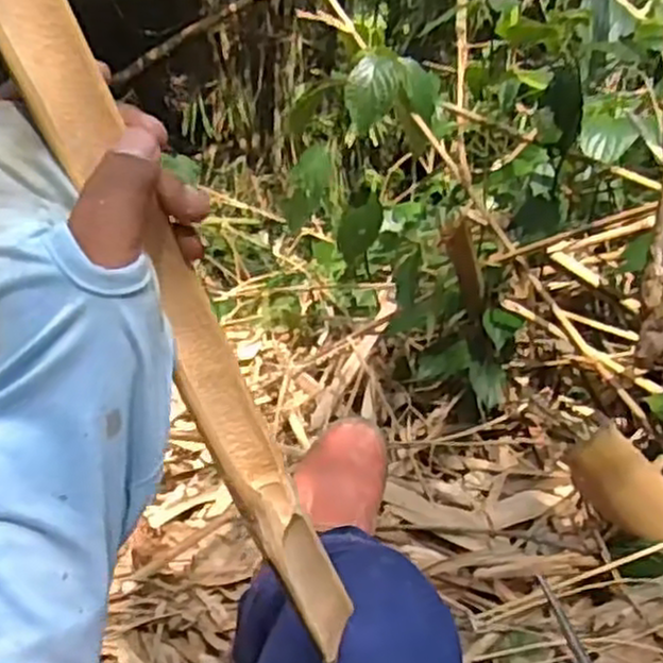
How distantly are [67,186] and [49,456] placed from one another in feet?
0.33

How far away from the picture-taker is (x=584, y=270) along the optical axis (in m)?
1.06

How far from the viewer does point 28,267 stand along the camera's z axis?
0.915ft

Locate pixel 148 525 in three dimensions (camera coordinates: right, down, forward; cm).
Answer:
(-23.7, 25.5, 104.5)

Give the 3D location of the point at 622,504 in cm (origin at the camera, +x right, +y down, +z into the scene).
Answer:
(31.8, 19.0, 85.9)

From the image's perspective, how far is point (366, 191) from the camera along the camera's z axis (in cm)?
120.3

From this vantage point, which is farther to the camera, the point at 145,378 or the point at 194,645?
the point at 194,645

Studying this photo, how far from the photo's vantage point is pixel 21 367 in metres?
0.28

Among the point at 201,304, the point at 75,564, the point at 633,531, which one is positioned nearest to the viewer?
the point at 75,564

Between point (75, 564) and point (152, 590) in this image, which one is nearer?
point (75, 564)

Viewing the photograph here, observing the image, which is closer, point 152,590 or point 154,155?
point 154,155

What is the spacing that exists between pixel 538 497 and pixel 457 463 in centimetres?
12.5

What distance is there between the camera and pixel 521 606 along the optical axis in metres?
0.93

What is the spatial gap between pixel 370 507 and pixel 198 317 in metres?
0.65

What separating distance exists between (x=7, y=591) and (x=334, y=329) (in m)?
1.40

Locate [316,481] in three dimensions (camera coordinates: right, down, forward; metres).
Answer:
(-0.018, 0.185, 0.972)

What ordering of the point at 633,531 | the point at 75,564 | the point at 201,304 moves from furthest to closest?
the point at 633,531 > the point at 201,304 > the point at 75,564

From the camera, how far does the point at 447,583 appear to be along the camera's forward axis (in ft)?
3.19

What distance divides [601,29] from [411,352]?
535 mm

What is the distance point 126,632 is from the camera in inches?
34.83

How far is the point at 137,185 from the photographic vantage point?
29.8cm

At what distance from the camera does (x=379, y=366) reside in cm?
131.5

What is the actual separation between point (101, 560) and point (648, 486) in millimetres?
736
